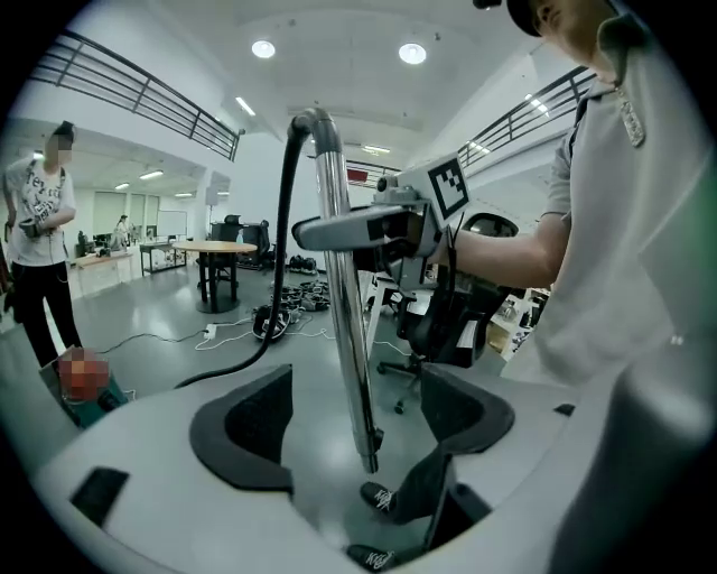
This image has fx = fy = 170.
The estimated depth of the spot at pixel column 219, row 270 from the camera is two hundred thirty-two centimetres.
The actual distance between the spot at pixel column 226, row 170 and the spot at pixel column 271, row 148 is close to one hundred thirty-seven centimetres.
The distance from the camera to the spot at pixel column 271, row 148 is three hundred forty-four centimetres.
